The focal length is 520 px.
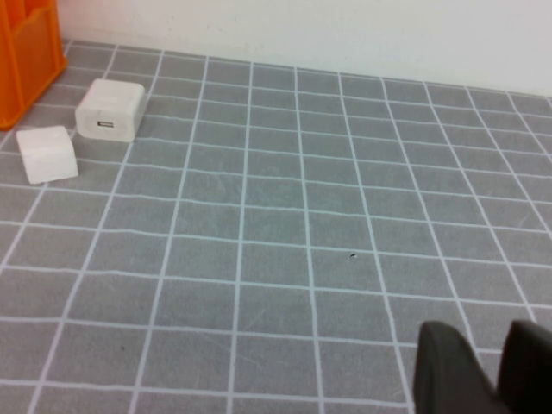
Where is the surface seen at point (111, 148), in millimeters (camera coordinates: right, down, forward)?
(-138, -59, 445)

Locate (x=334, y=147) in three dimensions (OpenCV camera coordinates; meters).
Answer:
(0.057, -0.068, 0.495)

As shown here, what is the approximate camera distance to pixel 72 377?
289mm

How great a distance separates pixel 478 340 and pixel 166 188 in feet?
0.831

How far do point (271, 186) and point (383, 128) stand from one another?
0.162m

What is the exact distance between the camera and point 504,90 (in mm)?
635

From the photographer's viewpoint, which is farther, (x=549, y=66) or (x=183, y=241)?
(x=549, y=66)

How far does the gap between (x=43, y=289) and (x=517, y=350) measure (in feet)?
0.961

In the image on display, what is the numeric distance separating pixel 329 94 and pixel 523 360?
49.1 centimetres

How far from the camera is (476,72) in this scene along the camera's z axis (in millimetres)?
616

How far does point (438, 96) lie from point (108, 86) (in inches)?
14.27

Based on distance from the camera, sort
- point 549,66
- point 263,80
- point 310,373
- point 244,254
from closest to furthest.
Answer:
point 310,373, point 244,254, point 263,80, point 549,66

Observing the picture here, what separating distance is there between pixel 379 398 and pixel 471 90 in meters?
0.445

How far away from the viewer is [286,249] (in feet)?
1.263

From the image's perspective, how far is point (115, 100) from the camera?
17.54 inches

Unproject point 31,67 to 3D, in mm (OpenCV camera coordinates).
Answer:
(-212, -132, 460)

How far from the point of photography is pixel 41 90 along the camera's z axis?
0.488 m

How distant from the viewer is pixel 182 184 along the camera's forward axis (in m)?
0.424

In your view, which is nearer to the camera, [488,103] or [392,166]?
[392,166]

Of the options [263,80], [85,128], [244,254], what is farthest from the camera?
[263,80]

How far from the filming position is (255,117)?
0.514m

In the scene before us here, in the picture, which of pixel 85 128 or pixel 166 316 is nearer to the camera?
pixel 166 316

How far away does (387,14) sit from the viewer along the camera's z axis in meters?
0.569
